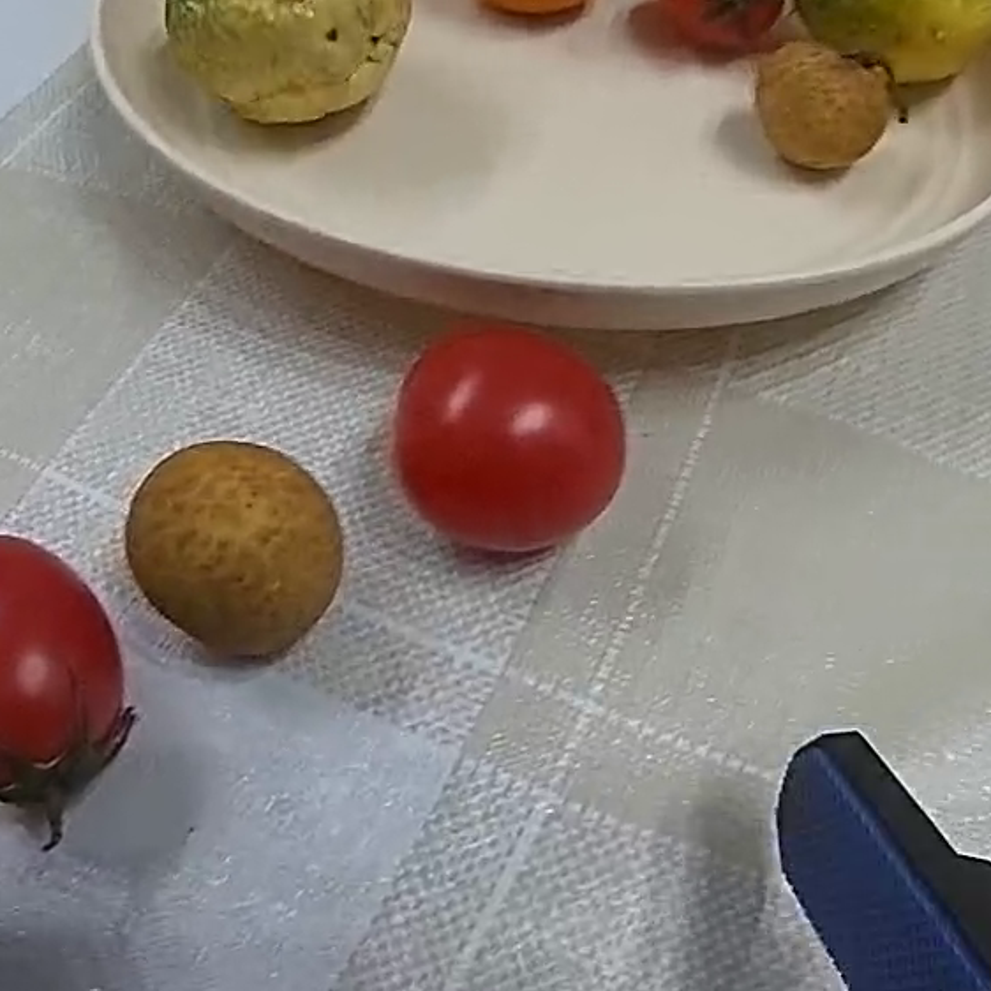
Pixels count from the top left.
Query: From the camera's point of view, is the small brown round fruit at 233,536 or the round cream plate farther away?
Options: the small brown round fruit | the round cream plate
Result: the round cream plate
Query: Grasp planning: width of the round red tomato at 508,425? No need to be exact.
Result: 3 cm
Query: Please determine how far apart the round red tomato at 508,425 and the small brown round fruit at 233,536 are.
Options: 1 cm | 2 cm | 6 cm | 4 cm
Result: 4 cm
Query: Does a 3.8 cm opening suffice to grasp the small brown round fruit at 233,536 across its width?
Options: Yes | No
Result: Yes
